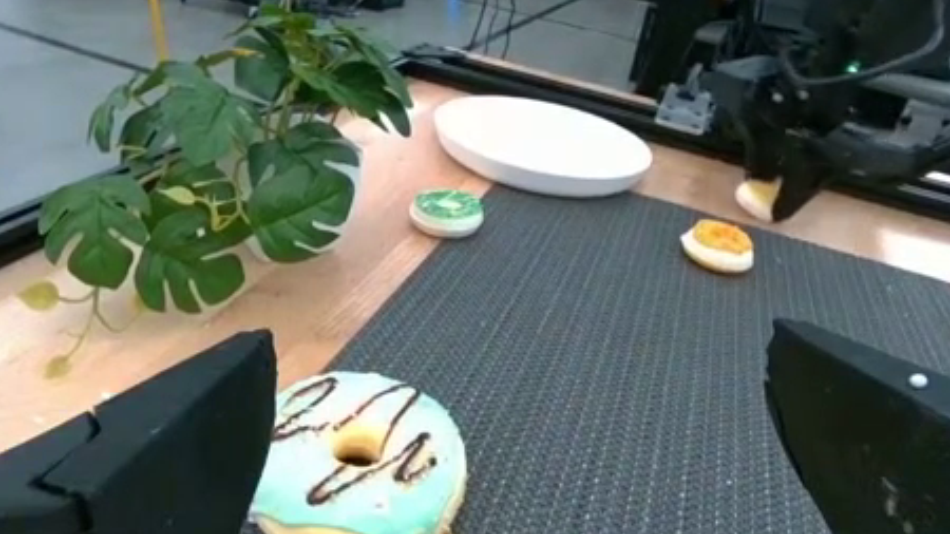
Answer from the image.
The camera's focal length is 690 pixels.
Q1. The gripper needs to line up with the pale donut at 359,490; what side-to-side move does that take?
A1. 42 millimetres to the left.

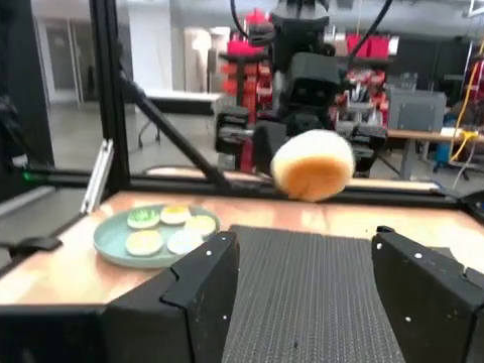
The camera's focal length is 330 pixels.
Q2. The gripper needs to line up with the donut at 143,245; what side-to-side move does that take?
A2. 191 millimetres to the left.

